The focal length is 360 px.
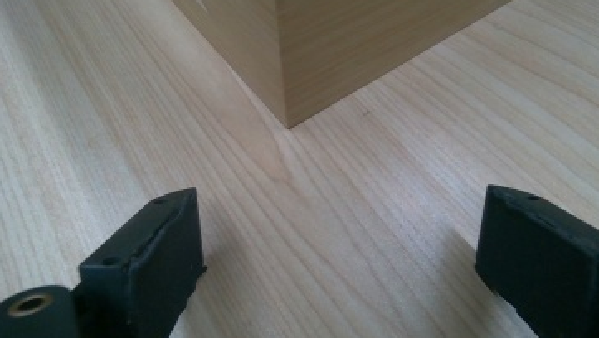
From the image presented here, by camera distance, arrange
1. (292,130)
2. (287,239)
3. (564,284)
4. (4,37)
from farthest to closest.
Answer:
(4,37) > (292,130) > (287,239) > (564,284)

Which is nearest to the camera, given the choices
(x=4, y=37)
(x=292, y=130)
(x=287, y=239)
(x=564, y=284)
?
(x=564, y=284)

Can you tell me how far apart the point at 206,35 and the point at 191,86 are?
0.080 ft

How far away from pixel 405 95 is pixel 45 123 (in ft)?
0.421

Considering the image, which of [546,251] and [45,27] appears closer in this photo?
[546,251]

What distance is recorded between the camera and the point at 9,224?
0.109m

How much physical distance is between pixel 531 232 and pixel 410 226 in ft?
0.130

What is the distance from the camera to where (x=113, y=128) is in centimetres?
12.7

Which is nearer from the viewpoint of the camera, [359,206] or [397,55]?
[359,206]

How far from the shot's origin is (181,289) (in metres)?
0.075

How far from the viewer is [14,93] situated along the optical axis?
137 millimetres

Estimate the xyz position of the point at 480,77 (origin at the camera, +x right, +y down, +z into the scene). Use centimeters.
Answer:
(6.8, -3.5, 13.4)

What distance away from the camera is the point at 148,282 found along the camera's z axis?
0.061 meters

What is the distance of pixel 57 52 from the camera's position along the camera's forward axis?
148mm

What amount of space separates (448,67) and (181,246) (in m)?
0.117

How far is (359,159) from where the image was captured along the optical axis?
0.117 meters

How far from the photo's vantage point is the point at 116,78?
139 millimetres

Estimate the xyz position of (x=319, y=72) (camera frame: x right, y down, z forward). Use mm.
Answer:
(6, -30, 113)

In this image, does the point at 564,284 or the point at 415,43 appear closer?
the point at 564,284

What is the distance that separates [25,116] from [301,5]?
0.108 m

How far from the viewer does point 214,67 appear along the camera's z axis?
0.461 ft

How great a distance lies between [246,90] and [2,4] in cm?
12.4

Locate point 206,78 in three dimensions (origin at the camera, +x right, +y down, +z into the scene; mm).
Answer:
(-35, -34, 137)
